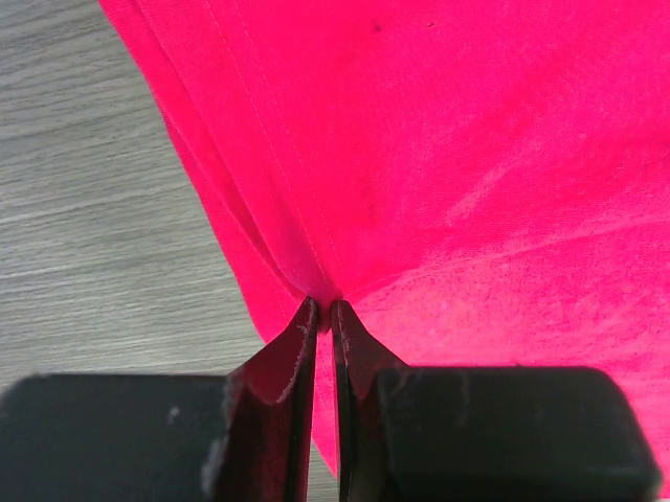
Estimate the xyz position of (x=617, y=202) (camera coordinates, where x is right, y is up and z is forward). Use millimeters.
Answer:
(95, 17, 138)

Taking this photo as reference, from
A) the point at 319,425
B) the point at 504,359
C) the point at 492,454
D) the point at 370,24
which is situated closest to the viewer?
the point at 492,454

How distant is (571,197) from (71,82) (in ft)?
0.539

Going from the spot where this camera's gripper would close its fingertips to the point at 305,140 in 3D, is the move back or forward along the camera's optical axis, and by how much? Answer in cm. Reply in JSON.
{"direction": "back", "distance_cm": 2.0}

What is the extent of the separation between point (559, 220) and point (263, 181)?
0.103 m

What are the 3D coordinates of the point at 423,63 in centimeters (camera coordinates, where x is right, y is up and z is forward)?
(2.5, 5.4, 11.5)

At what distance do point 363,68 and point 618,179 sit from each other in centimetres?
9.1

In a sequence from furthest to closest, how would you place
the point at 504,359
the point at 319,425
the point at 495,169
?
the point at 319,425 → the point at 504,359 → the point at 495,169

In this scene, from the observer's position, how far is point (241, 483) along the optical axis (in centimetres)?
3.9

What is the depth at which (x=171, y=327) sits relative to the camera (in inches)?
7.23

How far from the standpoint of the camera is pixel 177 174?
141 mm

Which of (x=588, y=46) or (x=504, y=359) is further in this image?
(x=504, y=359)

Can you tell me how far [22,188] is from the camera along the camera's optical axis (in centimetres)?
14.6

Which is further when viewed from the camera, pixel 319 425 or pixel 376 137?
pixel 319 425

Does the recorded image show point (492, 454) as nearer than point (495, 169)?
Yes

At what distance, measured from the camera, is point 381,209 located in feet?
0.453

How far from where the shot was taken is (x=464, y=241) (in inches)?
5.71

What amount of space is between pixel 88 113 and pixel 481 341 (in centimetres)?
16.7

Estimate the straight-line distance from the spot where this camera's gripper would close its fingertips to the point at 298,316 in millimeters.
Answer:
27

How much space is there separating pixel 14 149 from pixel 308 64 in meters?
0.105

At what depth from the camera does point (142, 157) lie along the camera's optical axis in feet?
0.454

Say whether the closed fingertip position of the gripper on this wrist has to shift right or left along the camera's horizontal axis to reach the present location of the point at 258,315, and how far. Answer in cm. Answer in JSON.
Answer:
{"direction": "left", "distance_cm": 3.0}

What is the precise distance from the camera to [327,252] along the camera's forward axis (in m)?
0.146

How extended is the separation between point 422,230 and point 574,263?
0.203ft

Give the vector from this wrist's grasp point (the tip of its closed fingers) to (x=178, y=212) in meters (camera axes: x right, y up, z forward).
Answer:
(-0.054, 0.033, 0.001)

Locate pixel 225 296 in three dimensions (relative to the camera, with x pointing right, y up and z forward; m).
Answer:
(-0.046, -0.018, 0.172)

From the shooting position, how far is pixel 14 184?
0.477 ft
